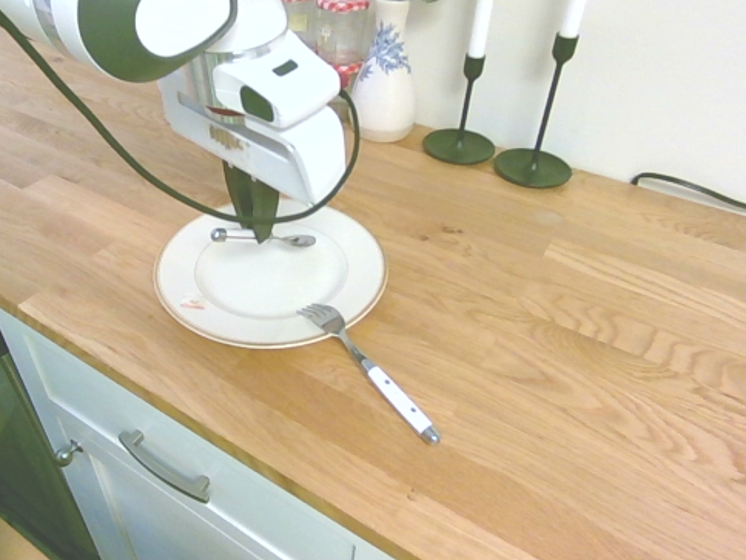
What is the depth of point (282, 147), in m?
0.476
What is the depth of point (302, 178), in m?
0.473
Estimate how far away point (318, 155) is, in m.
0.457
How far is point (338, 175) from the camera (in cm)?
48.4
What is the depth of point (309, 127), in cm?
44.8
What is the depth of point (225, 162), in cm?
56.1
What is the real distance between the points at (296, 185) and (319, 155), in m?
0.039
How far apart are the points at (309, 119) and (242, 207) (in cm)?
15.8
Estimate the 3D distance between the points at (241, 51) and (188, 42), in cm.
7.4
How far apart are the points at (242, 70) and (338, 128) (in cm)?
8.4
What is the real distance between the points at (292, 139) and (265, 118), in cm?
2.5
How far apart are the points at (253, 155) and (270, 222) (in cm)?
10.3
